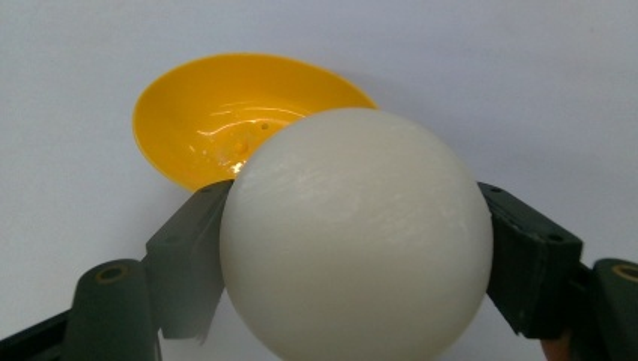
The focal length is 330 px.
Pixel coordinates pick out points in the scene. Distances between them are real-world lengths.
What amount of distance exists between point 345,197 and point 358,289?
0.02 metres

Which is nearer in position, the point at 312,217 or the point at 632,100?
the point at 312,217

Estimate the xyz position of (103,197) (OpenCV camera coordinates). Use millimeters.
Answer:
(-141, 12, 213)

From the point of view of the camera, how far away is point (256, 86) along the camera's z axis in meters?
0.18

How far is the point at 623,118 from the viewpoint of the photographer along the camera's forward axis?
0.18 metres

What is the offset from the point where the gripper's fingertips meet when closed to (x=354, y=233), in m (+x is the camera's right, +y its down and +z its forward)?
(-0.001, 0.005, -0.044)

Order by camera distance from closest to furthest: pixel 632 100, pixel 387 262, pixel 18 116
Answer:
pixel 387 262 → pixel 632 100 → pixel 18 116

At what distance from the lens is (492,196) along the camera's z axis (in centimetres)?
8.4

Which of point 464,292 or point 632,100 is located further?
point 632,100

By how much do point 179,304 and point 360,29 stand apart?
0.21 meters

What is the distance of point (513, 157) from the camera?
180mm

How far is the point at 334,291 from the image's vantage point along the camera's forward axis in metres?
0.07

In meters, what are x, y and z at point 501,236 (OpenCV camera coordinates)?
(0.043, 0.013, 0.076)

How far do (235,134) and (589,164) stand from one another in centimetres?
19.1

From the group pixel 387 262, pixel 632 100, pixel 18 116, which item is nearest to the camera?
pixel 387 262

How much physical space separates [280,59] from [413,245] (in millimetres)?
128

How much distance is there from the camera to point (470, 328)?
0.16 meters

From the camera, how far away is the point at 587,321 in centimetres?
6.2

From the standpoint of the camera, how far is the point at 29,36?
27.8 cm

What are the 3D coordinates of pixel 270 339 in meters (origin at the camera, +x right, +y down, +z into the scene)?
(-0.011, 0.036, 0.073)

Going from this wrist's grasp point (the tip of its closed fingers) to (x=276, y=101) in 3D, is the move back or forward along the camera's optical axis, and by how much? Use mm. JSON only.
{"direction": "forward", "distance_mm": 68}

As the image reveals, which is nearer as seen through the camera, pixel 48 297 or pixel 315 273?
pixel 315 273

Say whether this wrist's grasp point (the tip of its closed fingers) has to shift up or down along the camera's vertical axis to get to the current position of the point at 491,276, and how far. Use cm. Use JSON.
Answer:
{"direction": "down", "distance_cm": 1.7}

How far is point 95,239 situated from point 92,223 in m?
0.01

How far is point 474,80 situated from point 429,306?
17.2 centimetres

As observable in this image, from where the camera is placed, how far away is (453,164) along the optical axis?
7.8 cm

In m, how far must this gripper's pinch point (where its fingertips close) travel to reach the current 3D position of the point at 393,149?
0.04
